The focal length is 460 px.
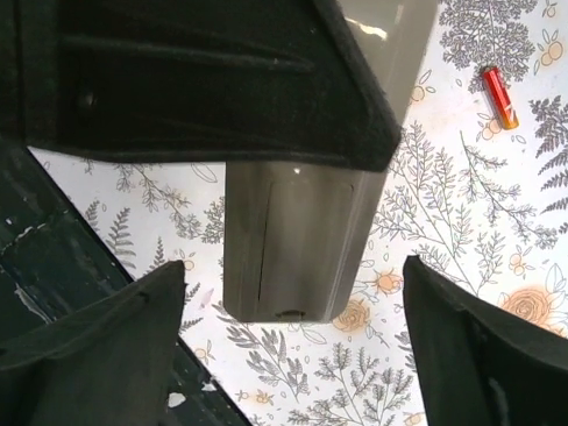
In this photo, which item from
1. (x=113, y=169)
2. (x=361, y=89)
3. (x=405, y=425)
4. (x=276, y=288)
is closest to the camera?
(x=361, y=89)

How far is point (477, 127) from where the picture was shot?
0.305 meters

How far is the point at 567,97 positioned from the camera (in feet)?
0.992

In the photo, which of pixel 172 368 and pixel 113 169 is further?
pixel 172 368

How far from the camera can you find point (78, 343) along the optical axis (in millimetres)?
82

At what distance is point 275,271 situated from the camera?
0.495 feet

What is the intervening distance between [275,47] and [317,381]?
1.041ft

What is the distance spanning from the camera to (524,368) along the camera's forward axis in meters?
0.070

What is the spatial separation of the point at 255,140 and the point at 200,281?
0.236 meters

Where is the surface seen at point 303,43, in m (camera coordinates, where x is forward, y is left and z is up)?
(0.093, -0.004, 0.035)

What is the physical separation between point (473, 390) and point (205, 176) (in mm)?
239

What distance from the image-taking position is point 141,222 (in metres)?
0.310

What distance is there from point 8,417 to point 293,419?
34.6cm

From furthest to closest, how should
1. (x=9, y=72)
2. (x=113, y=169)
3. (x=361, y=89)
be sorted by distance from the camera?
(x=113, y=169), (x=361, y=89), (x=9, y=72)

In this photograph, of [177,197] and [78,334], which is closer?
[78,334]

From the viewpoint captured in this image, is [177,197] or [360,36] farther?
[177,197]

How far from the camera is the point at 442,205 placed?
0.321m

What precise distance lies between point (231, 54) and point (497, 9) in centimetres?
26.0

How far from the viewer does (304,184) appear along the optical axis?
128 mm

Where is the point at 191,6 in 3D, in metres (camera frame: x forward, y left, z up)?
(0.086, 0.017, 0.039)

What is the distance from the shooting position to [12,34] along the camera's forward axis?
72 mm

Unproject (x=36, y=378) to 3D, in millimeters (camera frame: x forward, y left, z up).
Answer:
(65, 35, -24)

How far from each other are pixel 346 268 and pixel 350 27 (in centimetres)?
8.3
